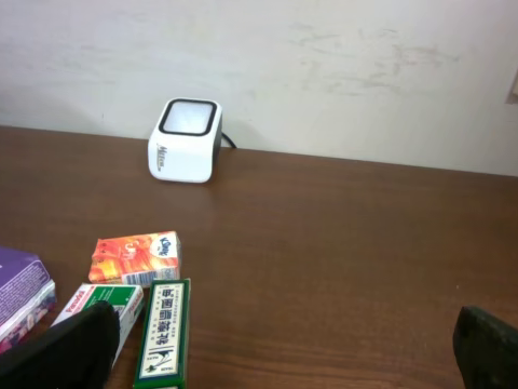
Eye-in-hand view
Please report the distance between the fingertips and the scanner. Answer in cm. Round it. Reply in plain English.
Close to 42 centimeters.
